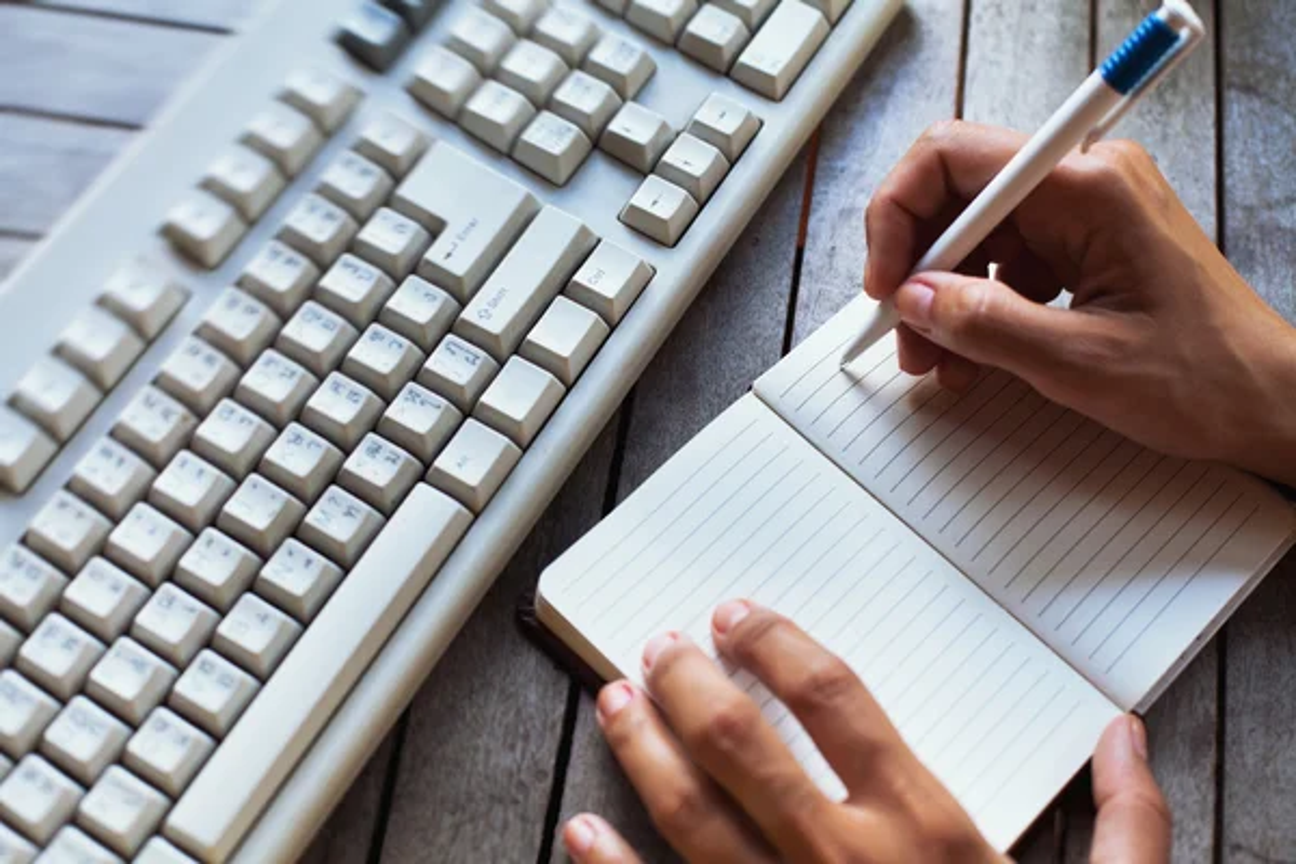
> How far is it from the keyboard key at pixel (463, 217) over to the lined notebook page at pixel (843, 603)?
141 millimetres
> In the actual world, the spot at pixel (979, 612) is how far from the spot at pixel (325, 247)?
193 millimetres
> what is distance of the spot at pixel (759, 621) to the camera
510 millimetres
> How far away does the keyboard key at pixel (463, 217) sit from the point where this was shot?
533 millimetres
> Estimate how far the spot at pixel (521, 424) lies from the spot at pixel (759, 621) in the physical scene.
78 millimetres
